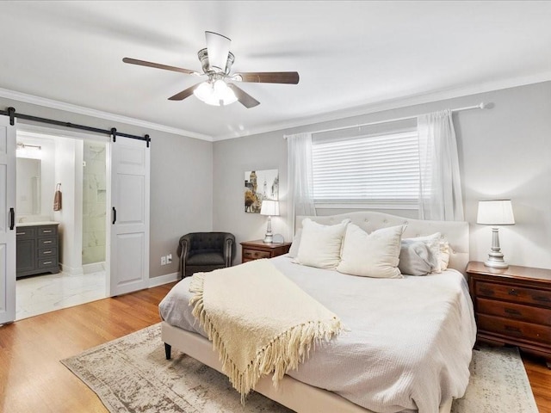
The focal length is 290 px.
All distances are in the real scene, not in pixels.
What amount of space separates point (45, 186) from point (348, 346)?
653cm

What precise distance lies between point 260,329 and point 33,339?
2559 millimetres

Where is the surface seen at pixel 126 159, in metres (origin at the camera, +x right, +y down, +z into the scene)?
(-2.13, -0.67, 4.06)

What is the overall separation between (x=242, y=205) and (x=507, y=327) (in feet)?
12.0

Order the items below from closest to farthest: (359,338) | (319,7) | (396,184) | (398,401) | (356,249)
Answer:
1. (398,401)
2. (359,338)
3. (319,7)
4. (356,249)
5. (396,184)

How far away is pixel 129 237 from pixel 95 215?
1.89m

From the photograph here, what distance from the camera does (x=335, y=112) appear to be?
3.78 m

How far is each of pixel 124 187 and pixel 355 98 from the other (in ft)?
10.8

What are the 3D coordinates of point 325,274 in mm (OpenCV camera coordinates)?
(469, 638, 2660)

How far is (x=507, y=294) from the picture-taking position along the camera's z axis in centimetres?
242

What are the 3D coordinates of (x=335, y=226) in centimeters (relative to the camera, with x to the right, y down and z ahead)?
(65, 22, 312)

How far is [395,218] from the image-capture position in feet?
10.7

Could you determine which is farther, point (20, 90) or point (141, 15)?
point (20, 90)

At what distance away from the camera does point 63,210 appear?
533cm

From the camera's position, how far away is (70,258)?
5.16 meters

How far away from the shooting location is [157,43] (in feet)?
7.02

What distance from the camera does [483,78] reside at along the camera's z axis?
2.75 meters

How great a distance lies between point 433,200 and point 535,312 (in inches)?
49.8

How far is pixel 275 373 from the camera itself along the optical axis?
1.55m

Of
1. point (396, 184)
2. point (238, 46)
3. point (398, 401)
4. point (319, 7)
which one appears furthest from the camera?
point (396, 184)

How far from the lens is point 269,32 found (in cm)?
200

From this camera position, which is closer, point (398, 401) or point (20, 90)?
point (398, 401)

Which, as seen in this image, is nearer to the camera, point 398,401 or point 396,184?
point 398,401
